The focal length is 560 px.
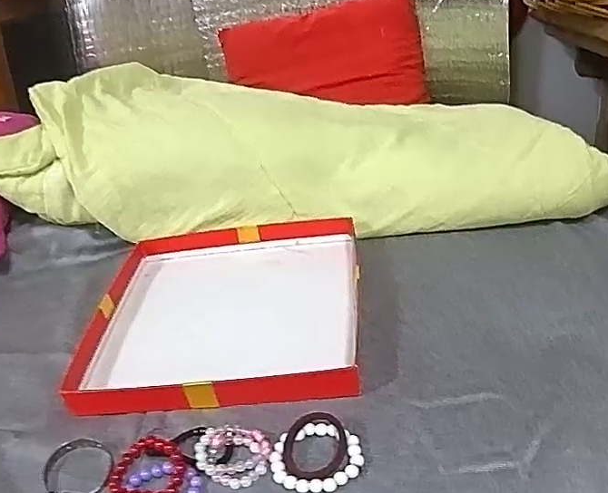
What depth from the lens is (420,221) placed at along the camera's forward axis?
0.647m

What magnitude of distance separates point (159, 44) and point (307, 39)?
343mm

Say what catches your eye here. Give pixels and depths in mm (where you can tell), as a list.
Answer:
- clear bangle (74, 466)
- grey blanket (549, 423): 375 mm
- white bead bracelet (319, 452)
- red bead bracelet (145, 470)
- shallow red box (222, 393): 432 mm

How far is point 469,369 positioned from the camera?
441 millimetres

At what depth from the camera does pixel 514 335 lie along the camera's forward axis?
0.474 m

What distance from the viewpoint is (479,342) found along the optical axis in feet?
1.547

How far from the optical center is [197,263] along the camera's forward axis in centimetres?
65.2

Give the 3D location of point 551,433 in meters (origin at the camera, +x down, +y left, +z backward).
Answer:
(0.134, -0.184, -0.367)

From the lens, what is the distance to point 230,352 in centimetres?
49.5

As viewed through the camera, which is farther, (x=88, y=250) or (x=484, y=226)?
(x=88, y=250)

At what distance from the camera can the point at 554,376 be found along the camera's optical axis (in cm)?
42.1

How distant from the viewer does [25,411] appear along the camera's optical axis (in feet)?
1.526

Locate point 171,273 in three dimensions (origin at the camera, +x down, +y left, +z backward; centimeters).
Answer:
(2.9, 15.6, -64.3)

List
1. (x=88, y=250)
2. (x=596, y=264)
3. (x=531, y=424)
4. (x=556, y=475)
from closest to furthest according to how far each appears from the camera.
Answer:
(x=556, y=475)
(x=531, y=424)
(x=596, y=264)
(x=88, y=250)

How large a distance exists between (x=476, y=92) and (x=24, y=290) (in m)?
0.967

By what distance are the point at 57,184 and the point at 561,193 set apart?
2.102ft

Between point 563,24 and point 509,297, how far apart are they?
632 millimetres

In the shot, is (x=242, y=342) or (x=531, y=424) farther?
(x=242, y=342)
